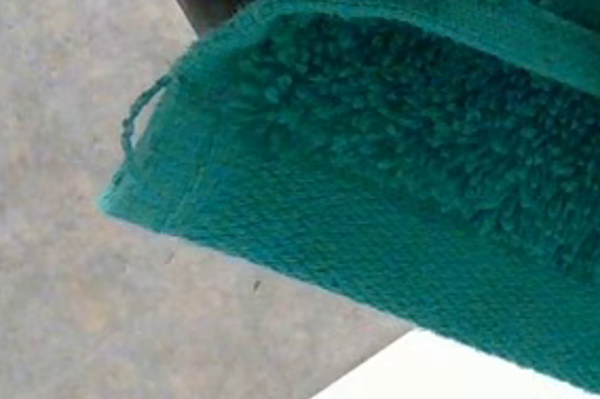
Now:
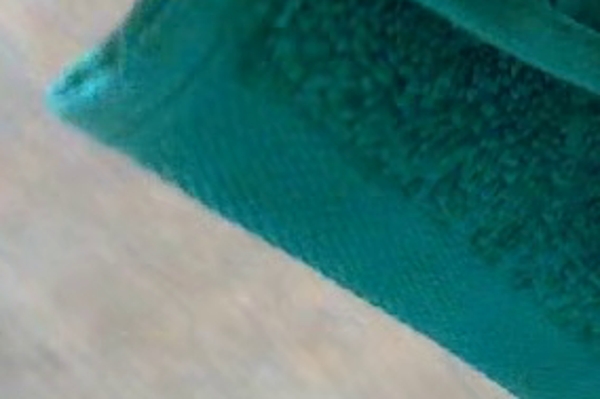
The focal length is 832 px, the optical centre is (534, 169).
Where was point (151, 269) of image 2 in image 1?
out of view
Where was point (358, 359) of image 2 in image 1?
[149, 311]
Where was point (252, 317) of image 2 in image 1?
[30, 250]
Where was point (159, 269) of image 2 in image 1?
out of view
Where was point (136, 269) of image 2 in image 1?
out of view
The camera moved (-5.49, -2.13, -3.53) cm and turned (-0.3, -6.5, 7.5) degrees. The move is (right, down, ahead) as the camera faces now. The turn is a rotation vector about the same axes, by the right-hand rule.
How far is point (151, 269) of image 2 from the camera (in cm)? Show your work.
Same point in image 1: out of view, so can't triangulate
Estimated depth ≈ 62.9 cm
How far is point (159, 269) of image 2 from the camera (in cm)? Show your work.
Same point in image 1: out of view, so can't triangulate
Estimated depth ≈ 63.0 cm
